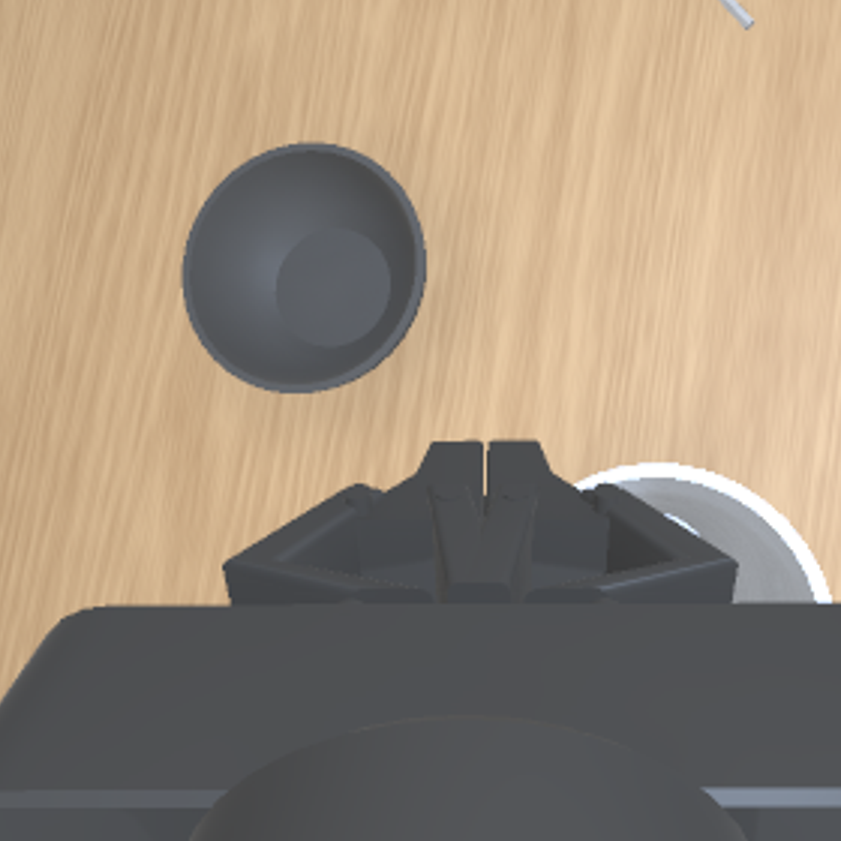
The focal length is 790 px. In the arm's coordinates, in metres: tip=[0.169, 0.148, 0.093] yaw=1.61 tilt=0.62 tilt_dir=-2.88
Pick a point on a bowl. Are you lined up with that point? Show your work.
Bowl: at (304, 268)
Where the gripper would land if lowered vertically: (553, 481)
Gap right in the image ≈ -0.096 m
Gap up in the image ≈ 0.083 m
Image right, in the arm's axes = (cos(yaw), sin(yaw)) = (cos(1.61), sin(1.61)) = (-0.039, 0.999)
Image up, in the arm's axes = (-sin(yaw), cos(yaw)) = (-0.999, -0.039)
Move = gap right × image right + gap up × image up = -0.096 × (-0.039, 0.999) + 0.083 × (-0.999, -0.039) = (-0.079, -0.099) m
Goal = tip + move = (0.169, 0.148) + (-0.079, -0.099) = (0.090, 0.049) m
Distance to move = √((-0.079)² + (-0.099)²) = 0.127 m
Lined up (within 0.02 m)? 0.127 ≥ 0.02, so no
